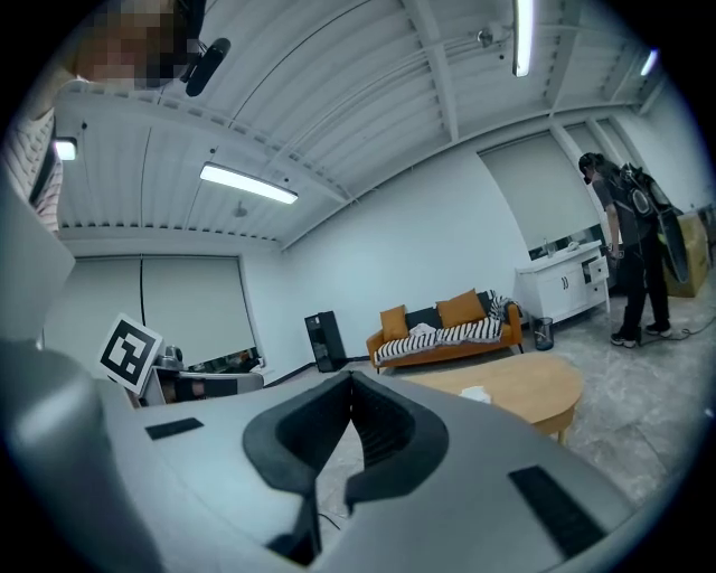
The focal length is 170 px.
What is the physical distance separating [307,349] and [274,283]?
59.55 inches

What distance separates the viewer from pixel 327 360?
2694 mm

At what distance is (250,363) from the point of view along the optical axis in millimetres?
2525

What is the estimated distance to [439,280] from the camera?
212.1 cm

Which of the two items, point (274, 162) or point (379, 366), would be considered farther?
point (379, 366)

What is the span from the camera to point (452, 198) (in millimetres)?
1926

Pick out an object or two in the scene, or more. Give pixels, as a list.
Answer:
- table (527, 391)

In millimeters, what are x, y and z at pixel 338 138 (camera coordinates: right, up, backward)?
(-196, 1770, -1558)

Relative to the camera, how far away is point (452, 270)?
6.638 feet

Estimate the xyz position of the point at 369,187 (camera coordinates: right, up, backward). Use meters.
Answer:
(0.215, 1.571, -2.316)

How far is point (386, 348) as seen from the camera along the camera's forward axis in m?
1.949

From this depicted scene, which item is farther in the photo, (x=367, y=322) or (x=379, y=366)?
(x=367, y=322)

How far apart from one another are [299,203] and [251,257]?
55.63 inches

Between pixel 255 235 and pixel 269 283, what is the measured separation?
3.245 feet

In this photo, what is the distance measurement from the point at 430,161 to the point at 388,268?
1723 millimetres

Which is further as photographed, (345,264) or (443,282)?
(345,264)

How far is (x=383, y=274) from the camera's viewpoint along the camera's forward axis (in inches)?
99.45

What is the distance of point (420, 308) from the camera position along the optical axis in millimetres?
2262
